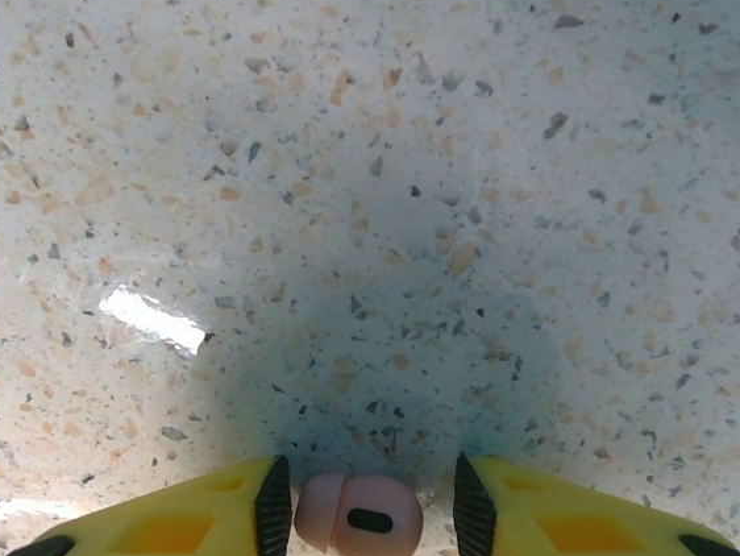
Seen from the camera, point [657, 123] lies at a depth of 8 centimetres.
The loose earbud at [357, 515] is at a depth of 8 centimetres.
The distance between the camera and point [464, 369] comes out to 9 centimetres.
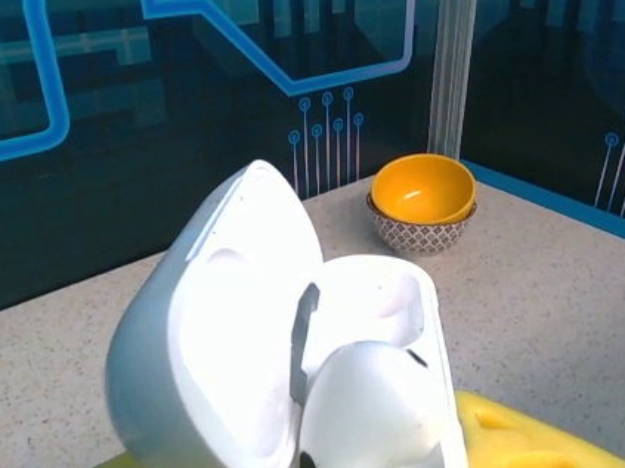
Seen from the camera, the open white case at [359, 456] lies at a depth of 6 centimetres.
Point [309, 189] is at a depth of 77 centimetres.
The distance between the camera and point [470, 89] comes out to 85 centimetres.
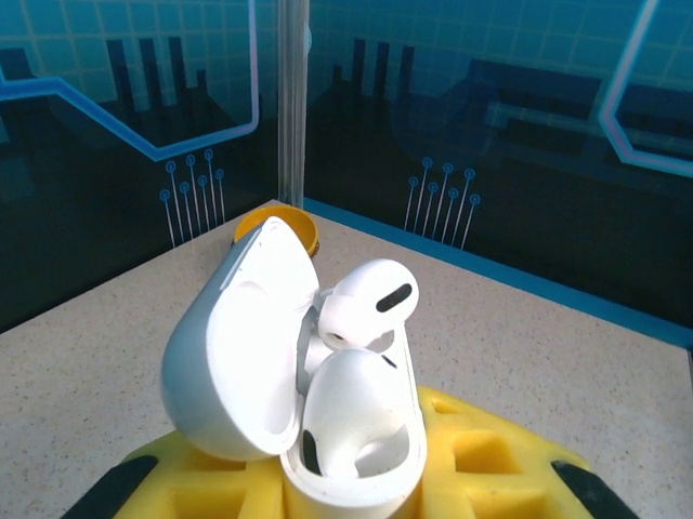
Seen from the camera, point [564, 210] lies at a depth of 62 centimetres.
The open white case at [233, 358] is at a depth of 5 centimetres.
The distance between the camera and point [180, 380] comes out to 5 centimetres.
